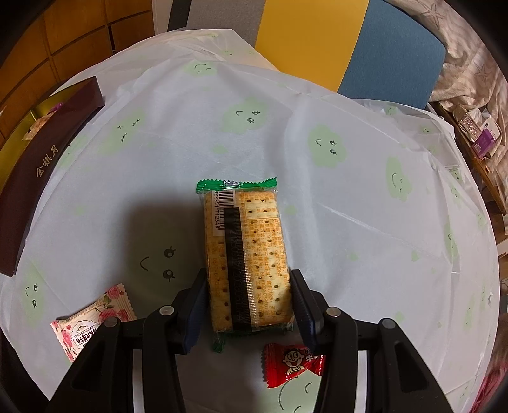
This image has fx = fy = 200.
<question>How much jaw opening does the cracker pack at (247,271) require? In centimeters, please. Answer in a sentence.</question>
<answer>It's about 4.6 centimetres across.</answer>
